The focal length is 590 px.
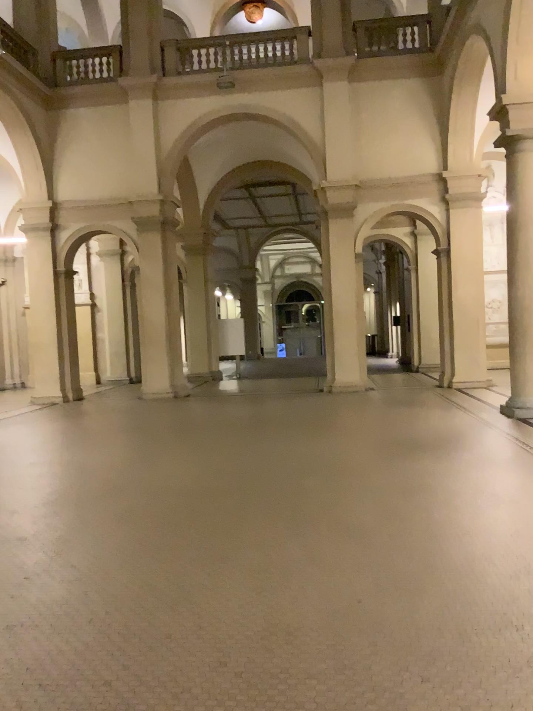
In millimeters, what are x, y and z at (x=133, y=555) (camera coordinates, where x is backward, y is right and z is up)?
(-3887, -869, -1366)

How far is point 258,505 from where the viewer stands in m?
4.82

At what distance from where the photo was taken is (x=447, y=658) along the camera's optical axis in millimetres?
2568

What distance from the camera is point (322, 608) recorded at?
3055mm

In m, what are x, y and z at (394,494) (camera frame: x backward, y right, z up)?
(-4.92, 1.07, -1.22)

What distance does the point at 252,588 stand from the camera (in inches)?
130

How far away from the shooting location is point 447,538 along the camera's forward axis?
394cm

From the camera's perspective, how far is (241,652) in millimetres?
2668

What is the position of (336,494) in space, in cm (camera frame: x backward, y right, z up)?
(-500, 60, -124)

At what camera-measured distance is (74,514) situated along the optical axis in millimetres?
4773

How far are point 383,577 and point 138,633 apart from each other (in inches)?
54.7

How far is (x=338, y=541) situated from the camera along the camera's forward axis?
397 centimetres

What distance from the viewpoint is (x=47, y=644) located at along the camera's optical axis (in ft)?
9.25

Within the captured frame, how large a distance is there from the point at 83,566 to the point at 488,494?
10.3 feet
